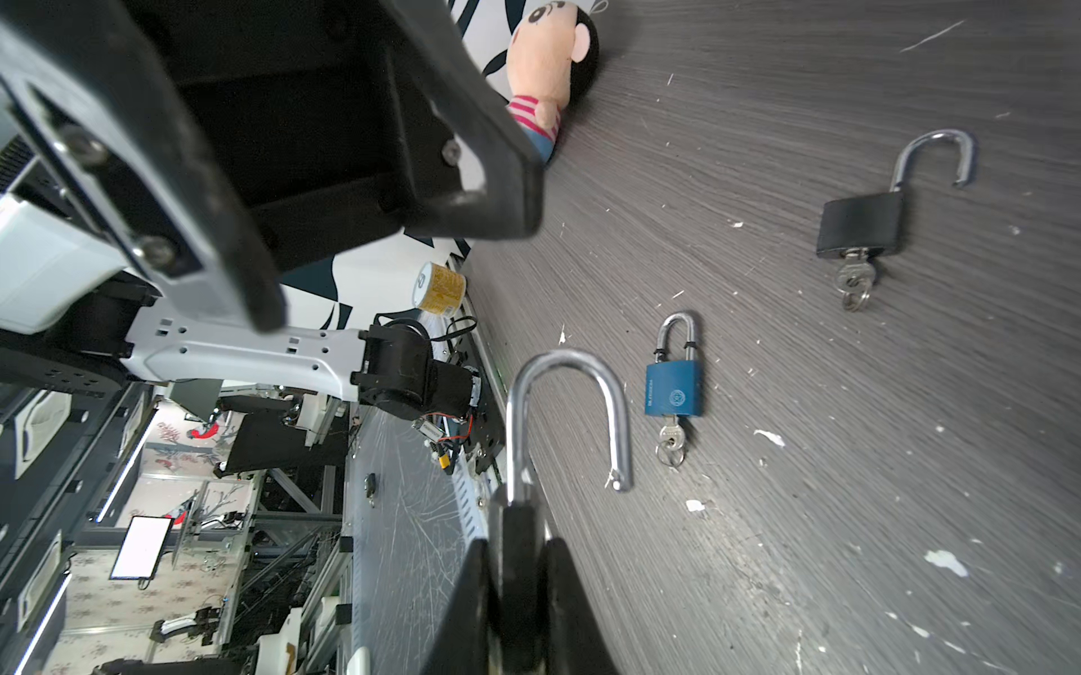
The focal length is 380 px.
the padlock located at 673,378 grasp width (centimetres)	3.0
length of the padlock located at 673,378 (centimetres)	7.3
the padlock located at 673,378 depth value (centimetres)	25.6
the silver shackle located at 947,134 camera distance (centimetres)	18.2
